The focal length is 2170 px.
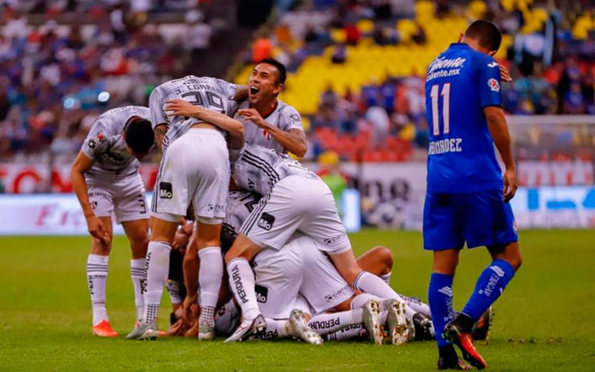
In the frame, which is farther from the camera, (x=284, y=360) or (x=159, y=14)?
(x=159, y=14)

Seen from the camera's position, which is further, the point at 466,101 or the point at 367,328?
the point at 367,328

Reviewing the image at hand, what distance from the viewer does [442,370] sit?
1294 cm

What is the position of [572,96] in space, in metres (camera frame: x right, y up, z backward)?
(7.35, 2.39, -57.91)

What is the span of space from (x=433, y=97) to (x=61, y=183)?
35.8 meters

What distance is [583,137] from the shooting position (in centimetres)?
4834

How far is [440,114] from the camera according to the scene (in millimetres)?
13484

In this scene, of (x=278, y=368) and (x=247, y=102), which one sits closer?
(x=278, y=368)

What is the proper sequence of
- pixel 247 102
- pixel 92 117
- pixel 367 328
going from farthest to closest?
pixel 92 117 > pixel 247 102 > pixel 367 328

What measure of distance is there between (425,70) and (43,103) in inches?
434

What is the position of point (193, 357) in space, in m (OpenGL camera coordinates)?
(-0.68, -1.13, -14.24)

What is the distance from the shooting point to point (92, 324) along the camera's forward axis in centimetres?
2014

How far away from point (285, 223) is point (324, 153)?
33556mm

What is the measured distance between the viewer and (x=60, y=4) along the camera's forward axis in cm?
7000

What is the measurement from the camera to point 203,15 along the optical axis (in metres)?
69.3

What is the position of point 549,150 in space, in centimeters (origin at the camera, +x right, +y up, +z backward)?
(559, 79, -4800)

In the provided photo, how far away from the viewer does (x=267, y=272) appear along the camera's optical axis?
55.9 feet

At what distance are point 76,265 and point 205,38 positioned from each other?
3398cm

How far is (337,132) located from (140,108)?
116 ft

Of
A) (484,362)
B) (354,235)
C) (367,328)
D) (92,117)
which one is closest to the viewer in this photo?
(484,362)

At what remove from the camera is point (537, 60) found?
59.3 m

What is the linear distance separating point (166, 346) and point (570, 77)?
43740 millimetres

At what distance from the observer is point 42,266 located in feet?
112
